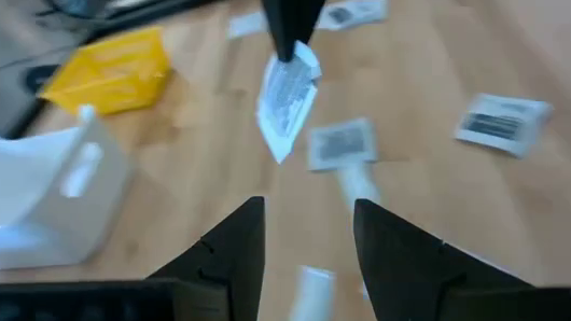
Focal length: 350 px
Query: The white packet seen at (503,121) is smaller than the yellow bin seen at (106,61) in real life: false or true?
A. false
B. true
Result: B
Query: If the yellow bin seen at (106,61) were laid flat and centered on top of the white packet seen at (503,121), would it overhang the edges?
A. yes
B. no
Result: A
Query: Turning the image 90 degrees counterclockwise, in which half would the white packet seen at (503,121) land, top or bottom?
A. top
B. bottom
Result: A
